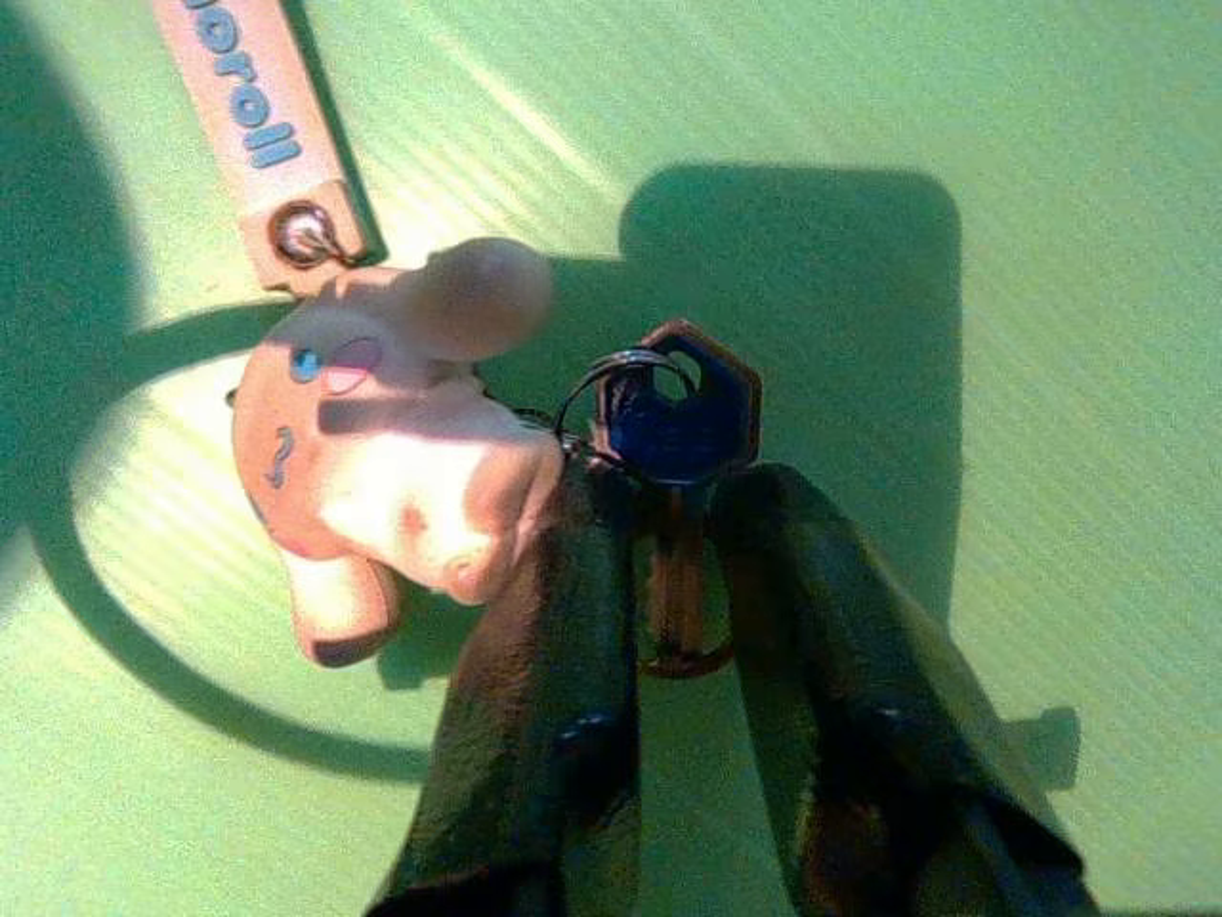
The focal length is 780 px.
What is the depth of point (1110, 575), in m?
0.119
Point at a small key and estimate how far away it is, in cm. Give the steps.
Location: (680, 444)
Edge pixels: (665, 675), (682, 320)
Size in the image = sqrt((682 - 665)^2 + (675 - 320)^2) = 355 px
Real size: about 4.8 cm
Depth = focal length * real size / size in the image = 780 * 4.8 / 355 = 10.5 cm
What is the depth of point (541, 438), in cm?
8.8
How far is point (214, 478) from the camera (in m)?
0.106
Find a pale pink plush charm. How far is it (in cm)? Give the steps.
Location: (379, 459)
Edge pixels: (357, 269), (476, 602)
Size in the image = sqrt((476 - 357)^2 + (602 - 269)^2) = 354 px
Real size: about 4.2 cm
Depth = focal length * real size / size in the image = 780 * 4.2 / 354 = 9.3 cm
